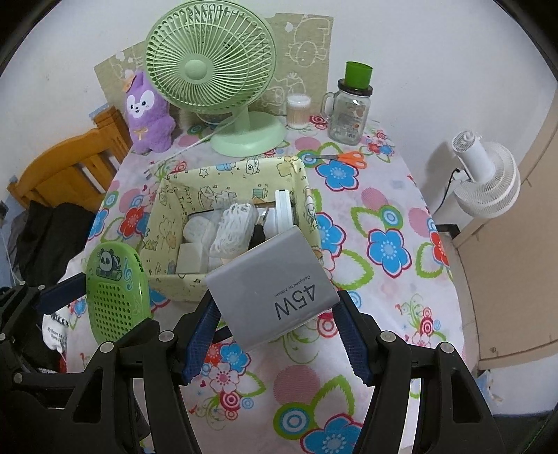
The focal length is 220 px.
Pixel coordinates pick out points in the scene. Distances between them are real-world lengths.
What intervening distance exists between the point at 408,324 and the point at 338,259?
0.146m

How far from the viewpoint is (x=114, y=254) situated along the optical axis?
119 millimetres

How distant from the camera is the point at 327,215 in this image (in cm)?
34.0

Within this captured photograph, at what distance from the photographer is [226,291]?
4.01 inches

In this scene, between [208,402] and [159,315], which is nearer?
[208,402]

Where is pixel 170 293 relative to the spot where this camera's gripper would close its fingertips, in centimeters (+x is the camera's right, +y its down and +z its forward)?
(-13.0, 2.9, 10.1)

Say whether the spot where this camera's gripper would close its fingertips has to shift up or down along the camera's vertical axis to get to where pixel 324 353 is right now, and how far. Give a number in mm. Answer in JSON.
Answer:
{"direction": "down", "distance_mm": 109}

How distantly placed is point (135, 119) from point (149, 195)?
0.671ft

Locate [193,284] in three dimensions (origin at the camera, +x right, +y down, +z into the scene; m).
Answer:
(-0.083, 0.045, 0.198)

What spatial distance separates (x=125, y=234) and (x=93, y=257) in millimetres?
262

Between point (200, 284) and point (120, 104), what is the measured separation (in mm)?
580

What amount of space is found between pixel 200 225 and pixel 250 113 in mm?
338

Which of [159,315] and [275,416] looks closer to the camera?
[275,416]

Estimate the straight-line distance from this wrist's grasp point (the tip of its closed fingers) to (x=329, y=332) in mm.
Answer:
164

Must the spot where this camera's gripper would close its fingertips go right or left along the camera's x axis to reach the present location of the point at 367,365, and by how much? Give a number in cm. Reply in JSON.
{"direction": "right", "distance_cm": 3.2}

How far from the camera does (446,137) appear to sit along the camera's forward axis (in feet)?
1.691

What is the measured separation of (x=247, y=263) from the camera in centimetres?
10.5

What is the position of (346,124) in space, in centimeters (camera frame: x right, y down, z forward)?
(14.4, -23.7, 38.5)

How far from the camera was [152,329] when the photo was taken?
10.7 cm

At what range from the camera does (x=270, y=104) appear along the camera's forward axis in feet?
1.572

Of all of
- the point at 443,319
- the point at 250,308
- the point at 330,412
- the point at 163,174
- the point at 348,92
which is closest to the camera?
the point at 250,308

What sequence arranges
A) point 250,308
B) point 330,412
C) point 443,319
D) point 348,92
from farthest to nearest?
point 348,92 > point 443,319 > point 330,412 > point 250,308

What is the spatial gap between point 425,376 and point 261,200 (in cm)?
29.8

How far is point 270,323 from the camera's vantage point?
3.84 inches

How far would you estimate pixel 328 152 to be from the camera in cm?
42.0

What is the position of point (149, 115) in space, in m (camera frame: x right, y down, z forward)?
(-0.294, -0.282, 0.367)
